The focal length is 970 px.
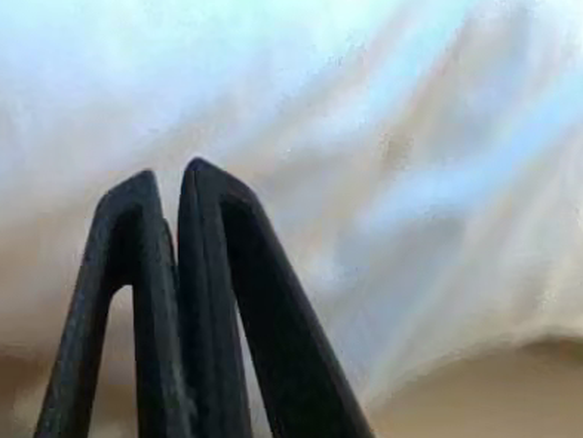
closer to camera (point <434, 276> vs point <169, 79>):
point <169, 79>
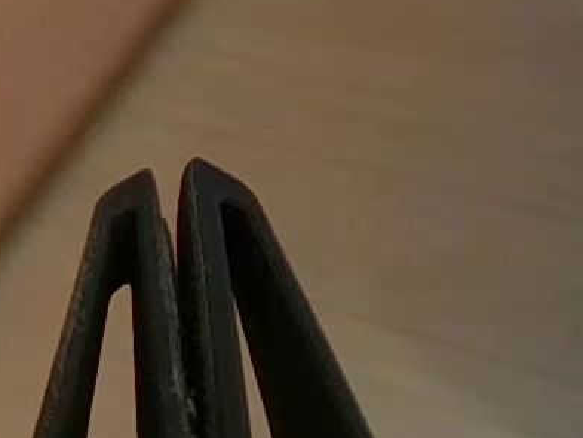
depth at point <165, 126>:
1153mm
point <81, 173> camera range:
1097mm
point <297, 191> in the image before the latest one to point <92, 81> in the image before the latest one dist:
135mm
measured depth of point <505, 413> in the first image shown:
1300mm
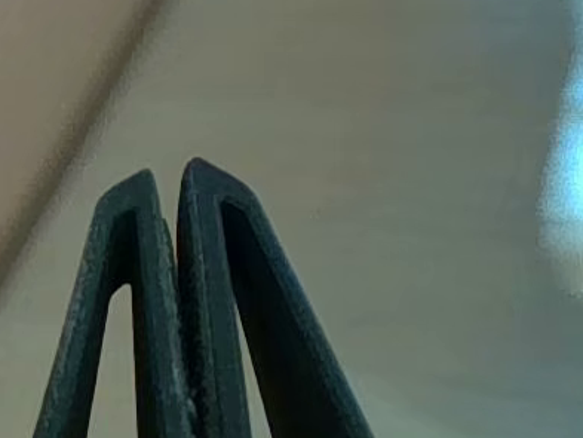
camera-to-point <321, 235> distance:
1097mm
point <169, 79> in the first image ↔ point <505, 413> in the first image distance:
962mm
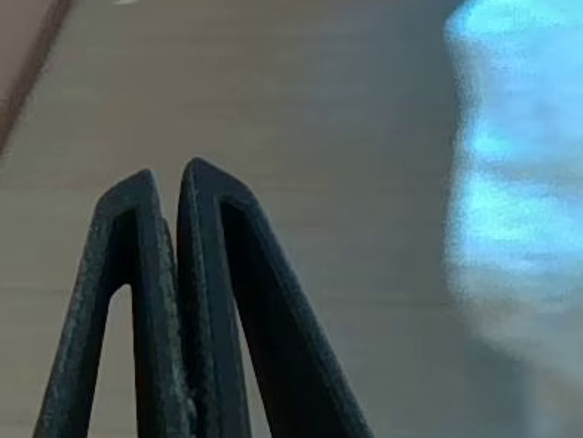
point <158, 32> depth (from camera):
1590mm
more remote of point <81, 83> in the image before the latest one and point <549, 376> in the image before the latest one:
point <81, 83> in the image before the latest one
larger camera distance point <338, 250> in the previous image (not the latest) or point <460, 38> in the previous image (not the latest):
point <460, 38> in the previous image (not the latest)
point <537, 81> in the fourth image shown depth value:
580mm
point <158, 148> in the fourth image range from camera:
1334mm
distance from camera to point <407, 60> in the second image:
1226mm
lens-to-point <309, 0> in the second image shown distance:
1313mm
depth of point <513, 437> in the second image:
878mm
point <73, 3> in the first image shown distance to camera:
420mm
